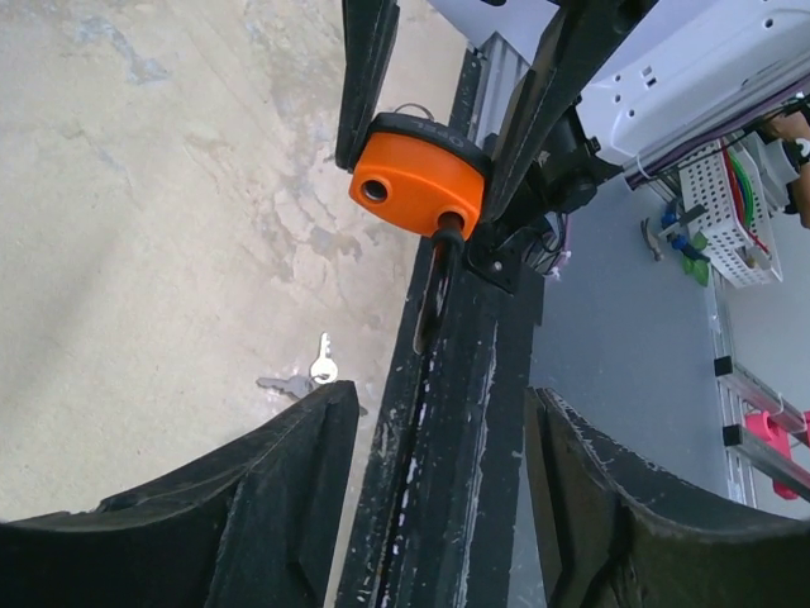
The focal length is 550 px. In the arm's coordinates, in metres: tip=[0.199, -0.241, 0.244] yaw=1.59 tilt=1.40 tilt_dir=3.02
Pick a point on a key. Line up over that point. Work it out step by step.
Key: pixel (323, 367)
Spot straight below the gripper: (191, 507)
Offset right in the image ≈ 0.067 m
Offset up in the image ≈ 0.104 m
Image right, in the arm's axes = (cos(yaw), sin(yaw)) = (cos(1.59), sin(1.59)) = (-0.019, 1.000)
Image up, in the arm's axes = (-sin(yaw), cos(yaw)) = (-1.000, -0.019)
Move = offset right × image right + offset up × image up = 0.067 × (-0.019, 1.000) + 0.104 × (-1.000, -0.019) = (-0.105, 0.065) m
New position = tip + move = (0.199, -0.241) + (-0.105, 0.065) = (0.094, -0.176) m
Length of the move = √((-0.105)² + 0.065²) = 0.123 m
Lined up already (within 0.02 m)? 0.123 ≥ 0.02, so no
